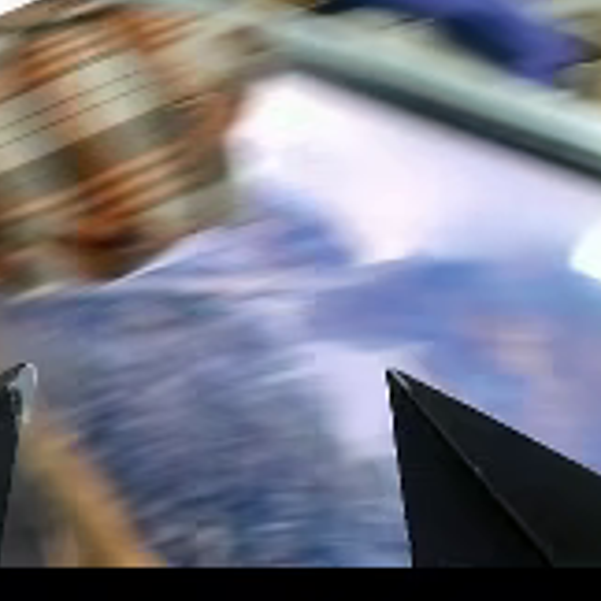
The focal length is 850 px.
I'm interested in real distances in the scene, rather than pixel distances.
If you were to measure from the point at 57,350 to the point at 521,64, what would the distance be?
25.86 inches

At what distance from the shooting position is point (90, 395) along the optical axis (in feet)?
2.31

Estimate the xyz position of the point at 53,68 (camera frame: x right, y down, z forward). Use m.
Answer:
(-0.258, -0.244, 0.871)

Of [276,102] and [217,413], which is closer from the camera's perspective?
[217,413]

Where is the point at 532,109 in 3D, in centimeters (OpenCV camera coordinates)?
(26.2, -21.8, 100.7)

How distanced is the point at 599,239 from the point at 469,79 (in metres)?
0.26

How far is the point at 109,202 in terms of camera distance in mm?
840

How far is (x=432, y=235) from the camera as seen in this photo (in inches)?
34.30

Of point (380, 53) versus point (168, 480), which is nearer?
point (168, 480)

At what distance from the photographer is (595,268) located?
2.798 feet

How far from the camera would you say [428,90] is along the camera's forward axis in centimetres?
102.5

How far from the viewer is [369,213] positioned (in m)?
0.89

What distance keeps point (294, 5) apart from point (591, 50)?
36.5 cm

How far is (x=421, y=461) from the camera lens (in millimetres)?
186

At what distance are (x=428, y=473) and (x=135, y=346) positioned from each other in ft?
1.94

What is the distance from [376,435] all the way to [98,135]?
418mm

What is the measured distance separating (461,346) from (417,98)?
1.285ft

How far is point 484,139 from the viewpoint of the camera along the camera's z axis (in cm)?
99.4

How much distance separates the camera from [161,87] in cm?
89.6

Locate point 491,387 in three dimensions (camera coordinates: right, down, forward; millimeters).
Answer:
(159, 73, 740)

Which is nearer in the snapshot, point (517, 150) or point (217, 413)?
point (217, 413)
